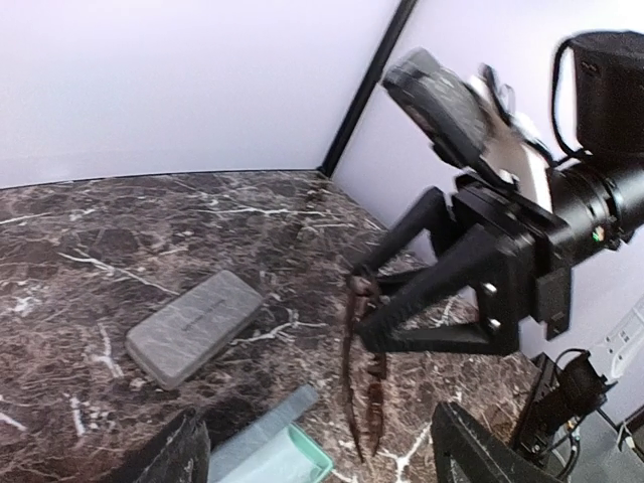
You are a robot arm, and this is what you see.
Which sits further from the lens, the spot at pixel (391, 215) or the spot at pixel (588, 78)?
spot at pixel (391, 215)

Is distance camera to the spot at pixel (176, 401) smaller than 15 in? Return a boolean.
true

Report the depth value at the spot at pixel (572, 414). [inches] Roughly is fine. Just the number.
15

